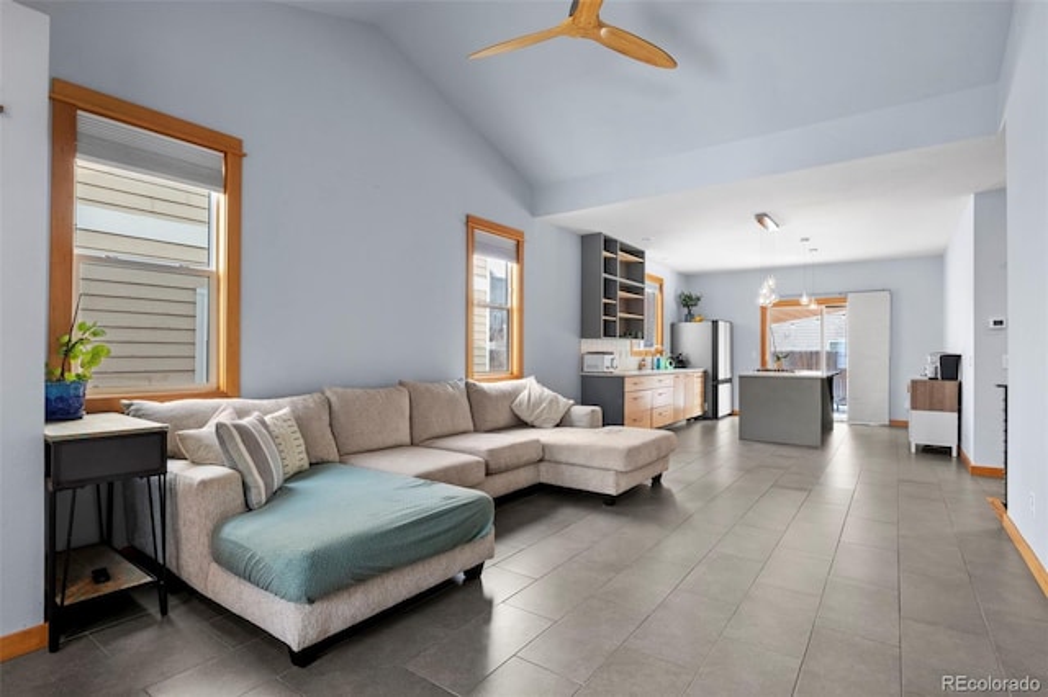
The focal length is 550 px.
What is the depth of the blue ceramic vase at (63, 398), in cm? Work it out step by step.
Edge pixels: (65, 379), (65, 421)
Physical size ≈ 18.2 cm
Size in the image = 421 - 379 = 42 px
Distance from the camera = focal length × physical size / size in the image = 550 × 18.2 / 42 = 238.3 cm
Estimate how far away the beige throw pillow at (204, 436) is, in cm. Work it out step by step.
Edge pixels: (232, 406), (185, 459)
Physical size ≈ 32.7 cm
Size in the image = √((232 - 185)² + (459 - 406)²) = 71 px
Distance from the camera = focal length × physical size / size in the image = 550 × 32.7 / 71 = 253.3 cm
